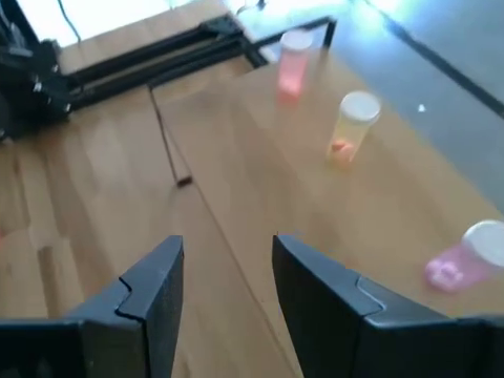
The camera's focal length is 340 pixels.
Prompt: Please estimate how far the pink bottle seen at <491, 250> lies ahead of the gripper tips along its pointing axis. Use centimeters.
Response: 6.5 centimetres

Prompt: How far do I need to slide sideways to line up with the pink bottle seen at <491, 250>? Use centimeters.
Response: right: 14.6 centimetres

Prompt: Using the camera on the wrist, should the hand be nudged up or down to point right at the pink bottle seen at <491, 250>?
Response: down

